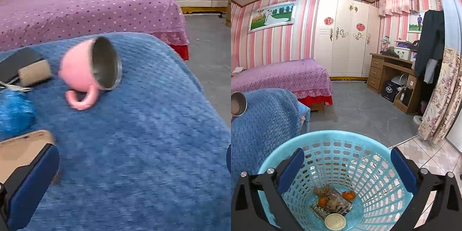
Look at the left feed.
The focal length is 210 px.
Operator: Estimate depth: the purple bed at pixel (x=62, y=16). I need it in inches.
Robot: Around 34.1 inches.
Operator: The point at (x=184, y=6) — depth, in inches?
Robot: Around 87.3 inches.
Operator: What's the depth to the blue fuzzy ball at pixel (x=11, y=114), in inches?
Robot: Around 8.8 inches.
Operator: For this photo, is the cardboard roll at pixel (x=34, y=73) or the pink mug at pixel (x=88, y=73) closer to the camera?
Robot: The pink mug.
